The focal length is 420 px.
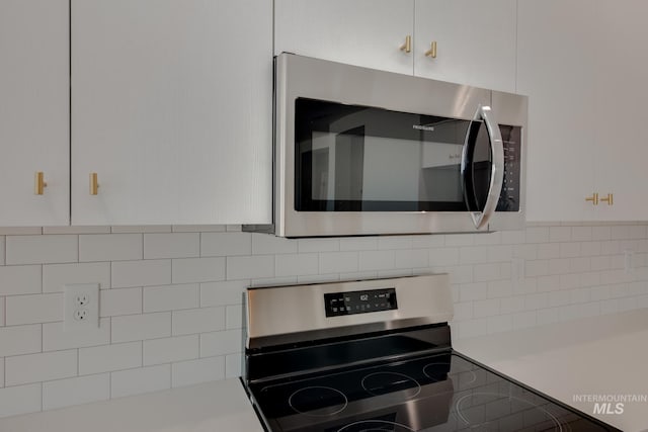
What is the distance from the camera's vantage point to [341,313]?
128 cm

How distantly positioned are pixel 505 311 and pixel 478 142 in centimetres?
90

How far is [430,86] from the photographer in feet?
3.42

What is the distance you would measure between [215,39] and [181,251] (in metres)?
0.55

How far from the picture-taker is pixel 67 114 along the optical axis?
30.0 inches

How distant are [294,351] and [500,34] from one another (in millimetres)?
1087

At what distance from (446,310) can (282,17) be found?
1051 mm

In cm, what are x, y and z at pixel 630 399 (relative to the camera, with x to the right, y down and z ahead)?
(80, 48, 111)

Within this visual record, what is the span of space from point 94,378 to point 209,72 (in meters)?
0.80

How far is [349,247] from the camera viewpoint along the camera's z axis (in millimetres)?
1375

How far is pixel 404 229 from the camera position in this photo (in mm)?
1021

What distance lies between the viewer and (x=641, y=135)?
4.99 ft

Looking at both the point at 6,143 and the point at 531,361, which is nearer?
the point at 6,143

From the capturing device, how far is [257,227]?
1.04 m

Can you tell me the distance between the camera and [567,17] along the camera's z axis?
1.36 meters

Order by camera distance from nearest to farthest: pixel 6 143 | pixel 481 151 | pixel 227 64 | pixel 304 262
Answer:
1. pixel 6 143
2. pixel 227 64
3. pixel 481 151
4. pixel 304 262

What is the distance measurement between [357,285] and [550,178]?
0.69 metres

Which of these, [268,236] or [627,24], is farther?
[627,24]

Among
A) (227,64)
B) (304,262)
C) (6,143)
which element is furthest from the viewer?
(304,262)

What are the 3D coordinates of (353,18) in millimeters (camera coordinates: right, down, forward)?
(71, -472, 1015)

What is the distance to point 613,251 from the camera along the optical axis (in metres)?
1.99

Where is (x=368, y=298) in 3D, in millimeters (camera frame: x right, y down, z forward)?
(138, 260, 1328)

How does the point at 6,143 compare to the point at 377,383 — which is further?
the point at 377,383
